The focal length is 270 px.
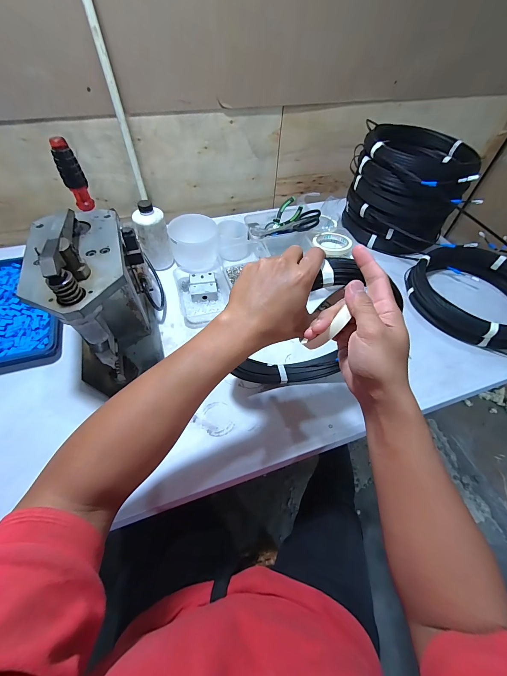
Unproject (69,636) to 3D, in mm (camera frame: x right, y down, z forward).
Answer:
(-126, 206, 188)

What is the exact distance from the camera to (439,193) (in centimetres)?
60.7

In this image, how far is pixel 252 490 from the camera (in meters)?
1.057

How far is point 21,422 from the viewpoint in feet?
1.553

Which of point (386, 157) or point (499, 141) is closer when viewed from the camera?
point (386, 157)

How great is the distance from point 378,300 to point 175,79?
0.807 metres

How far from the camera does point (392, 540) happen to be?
0.941ft

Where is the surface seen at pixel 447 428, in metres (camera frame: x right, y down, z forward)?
(0.851, 0.397, 1.200)

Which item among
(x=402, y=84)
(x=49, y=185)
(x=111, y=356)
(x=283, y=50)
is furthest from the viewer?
(x=402, y=84)

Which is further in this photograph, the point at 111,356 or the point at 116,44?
the point at 116,44

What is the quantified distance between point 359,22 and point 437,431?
1.426m

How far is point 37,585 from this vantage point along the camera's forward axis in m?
0.191

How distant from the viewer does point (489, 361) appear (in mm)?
571

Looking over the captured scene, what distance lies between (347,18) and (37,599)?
1.159 m

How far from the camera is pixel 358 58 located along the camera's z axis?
2.528 feet

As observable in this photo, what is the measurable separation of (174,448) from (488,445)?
1383 millimetres

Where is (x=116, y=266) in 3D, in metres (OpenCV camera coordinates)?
(-0.196, -0.102, 0.392)

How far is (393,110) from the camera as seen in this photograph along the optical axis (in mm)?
914

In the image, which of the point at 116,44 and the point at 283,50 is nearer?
the point at 116,44

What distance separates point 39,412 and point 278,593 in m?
0.494

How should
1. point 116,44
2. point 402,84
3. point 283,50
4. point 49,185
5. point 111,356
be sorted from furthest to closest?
point 402,84, point 49,185, point 283,50, point 116,44, point 111,356

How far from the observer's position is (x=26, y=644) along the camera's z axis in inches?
6.67

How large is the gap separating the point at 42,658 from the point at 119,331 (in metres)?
0.442
